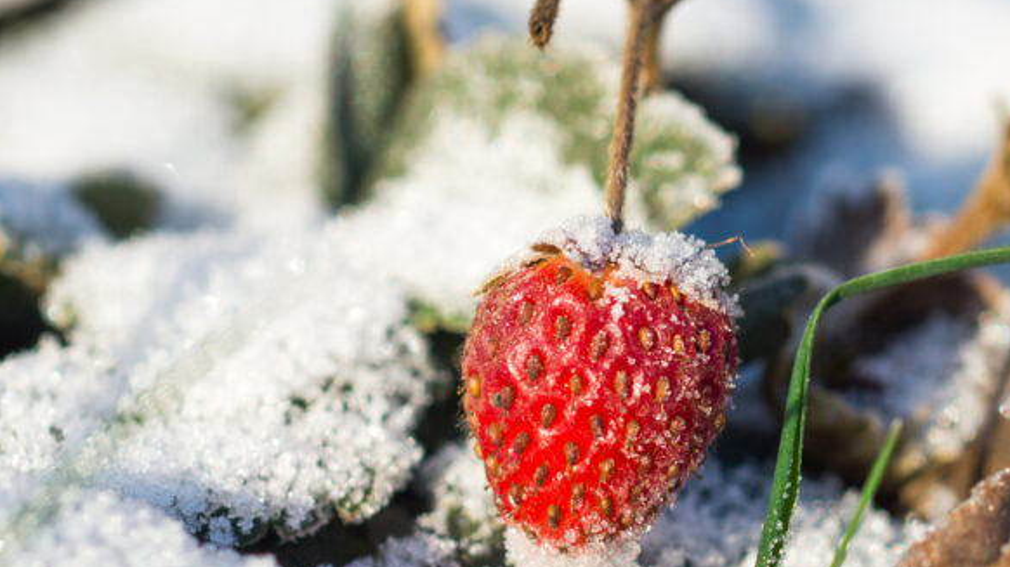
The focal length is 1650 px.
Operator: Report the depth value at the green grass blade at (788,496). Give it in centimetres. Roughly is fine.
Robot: 8
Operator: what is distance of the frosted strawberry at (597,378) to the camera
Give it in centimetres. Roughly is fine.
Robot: 8
